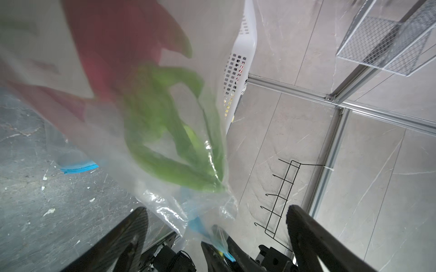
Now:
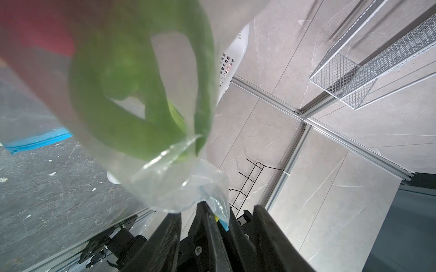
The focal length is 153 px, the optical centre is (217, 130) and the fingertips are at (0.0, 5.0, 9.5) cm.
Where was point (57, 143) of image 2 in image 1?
[92, 171]
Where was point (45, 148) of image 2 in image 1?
[83, 176]
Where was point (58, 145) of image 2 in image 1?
[93, 172]
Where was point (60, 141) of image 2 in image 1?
[95, 168]
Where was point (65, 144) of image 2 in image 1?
[99, 170]
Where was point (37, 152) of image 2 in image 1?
[76, 181]
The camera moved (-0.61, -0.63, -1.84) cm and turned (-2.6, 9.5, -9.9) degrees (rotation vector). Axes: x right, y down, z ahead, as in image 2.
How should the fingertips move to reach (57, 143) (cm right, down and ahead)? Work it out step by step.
Same point in image 1: (92, 171)
Lens distortion: small
With the camera's turn undone = (92, 171) rotated by (2.6, -9.5, 9.9) degrees = (38, 142)
Disparity in x = 38 - 57 = -19 px
Pixels from centre = 38 - 217 = -179 px
Depth = (focal length * move right - pixels from centre * move ahead) / disparity = (153 * (-0.61) - (-179) * (-1.84)) / (-19) = (-93.33 - 329.36) / (-19) = -422.69 / (-19) = 22.2 cm
Right of the camera ~ -23.4 cm
Down from the camera ~ 1.9 cm
Offset = (right, down, depth) - fingertips = (-23.4, 1.9, 22.2) - (0.0, 5.0, 9.5) = (-23.4, -3.1, 12.7) cm
Between the fingers? no
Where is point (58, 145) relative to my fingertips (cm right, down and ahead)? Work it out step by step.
Same point in image 1: (93, 172)
Lens distortion: small
With the camera's turn undone = (93, 172) rotated by (2.6, -9.5, 9.9) degrees = (39, 143)
Disparity in x = 39 - 58 = -19 px
Pixels from centre = 39 - 217 = -178 px
Depth = (focal length * move right - pixels from centre * move ahead) / disparity = (153 * (-0.61) - (-178) * (-1.84)) / (-19) = (-93.33 - 327.52) / (-19) = -420.85 / (-19) = 22.2 cm
Right of the camera ~ -23.2 cm
Down from the camera ~ 2.1 cm
Offset = (right, down, depth) - fingertips = (-23.2, 2.1, 22.2) - (0.0, 5.0, 9.5) = (-23.2, -2.9, 12.7) cm
Between the fingers? no
